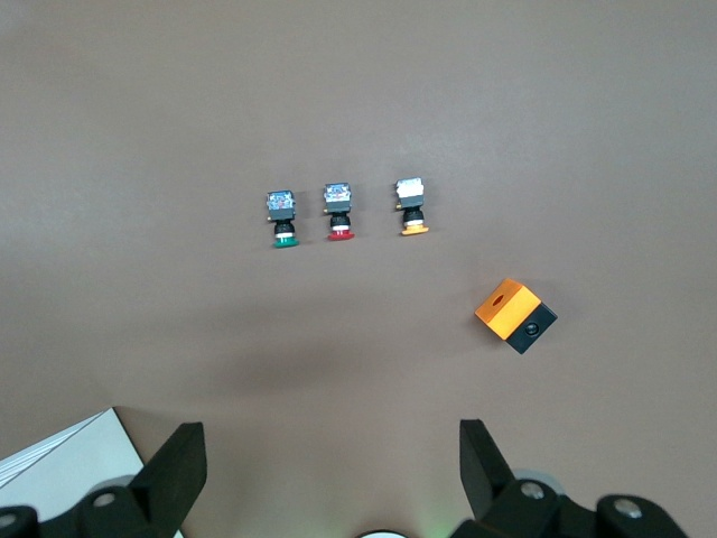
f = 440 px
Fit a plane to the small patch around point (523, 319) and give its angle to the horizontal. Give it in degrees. 1
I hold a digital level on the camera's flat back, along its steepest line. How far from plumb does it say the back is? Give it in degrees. 82
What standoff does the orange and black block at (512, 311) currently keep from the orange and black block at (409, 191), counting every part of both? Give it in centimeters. 13
